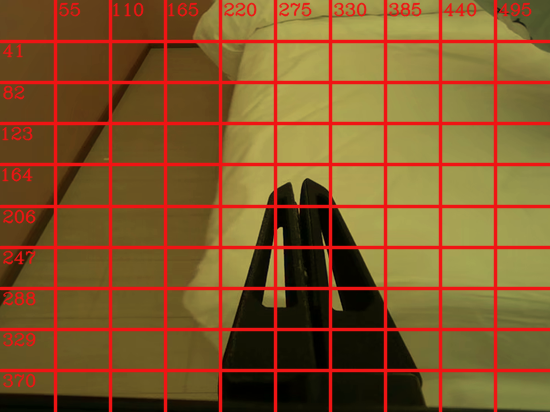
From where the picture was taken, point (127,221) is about 1269 mm away.
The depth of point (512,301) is 427 mm.
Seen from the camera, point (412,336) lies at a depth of 474 mm.
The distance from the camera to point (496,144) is 579 mm.
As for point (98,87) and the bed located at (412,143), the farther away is point (98,87).
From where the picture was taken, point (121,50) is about 1951 mm away.
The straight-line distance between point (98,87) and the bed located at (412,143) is 1573 mm.
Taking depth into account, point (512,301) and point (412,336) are 121 mm apart.
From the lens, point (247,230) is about 465 mm away.
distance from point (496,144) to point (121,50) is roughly 1943 mm
